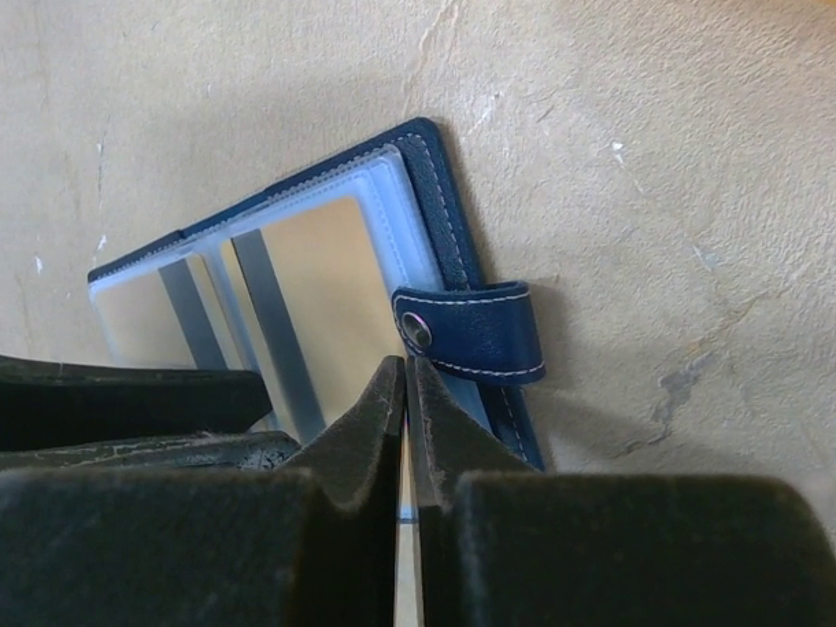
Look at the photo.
What's the straight-line gap from fingertip to the card holder near <441, 196> (m)? Number only.
0.043
